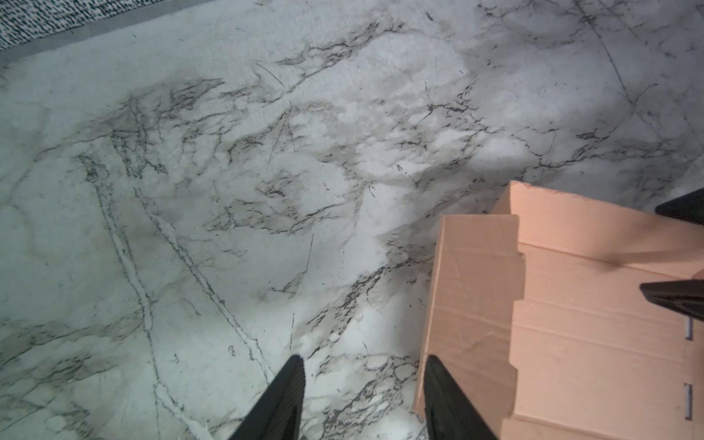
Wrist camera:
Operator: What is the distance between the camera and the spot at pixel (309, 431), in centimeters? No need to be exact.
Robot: 15 cm.
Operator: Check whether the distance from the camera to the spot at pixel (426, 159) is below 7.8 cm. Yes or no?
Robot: No.
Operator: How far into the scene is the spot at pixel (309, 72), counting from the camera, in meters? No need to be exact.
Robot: 0.19 m.
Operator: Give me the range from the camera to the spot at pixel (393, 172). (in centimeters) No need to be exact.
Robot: 18 cm.
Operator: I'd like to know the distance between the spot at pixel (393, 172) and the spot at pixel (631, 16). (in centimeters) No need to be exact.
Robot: 22 cm.
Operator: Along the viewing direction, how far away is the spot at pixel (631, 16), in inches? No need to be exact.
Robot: 8 in.
